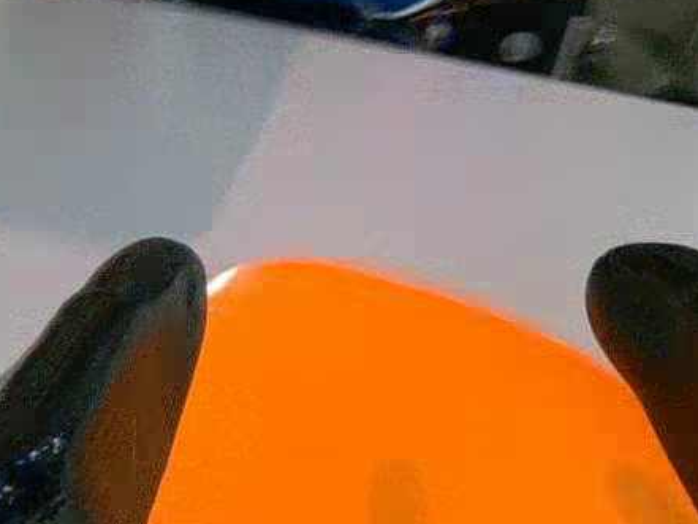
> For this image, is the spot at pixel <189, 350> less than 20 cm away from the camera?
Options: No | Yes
Yes
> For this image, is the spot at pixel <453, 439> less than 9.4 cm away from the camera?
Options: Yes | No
No
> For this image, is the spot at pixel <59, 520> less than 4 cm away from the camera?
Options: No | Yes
No
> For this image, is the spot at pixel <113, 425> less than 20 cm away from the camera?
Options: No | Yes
Yes
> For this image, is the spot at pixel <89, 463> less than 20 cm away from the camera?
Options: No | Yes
Yes
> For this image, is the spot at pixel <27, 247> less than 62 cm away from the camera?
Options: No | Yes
Yes
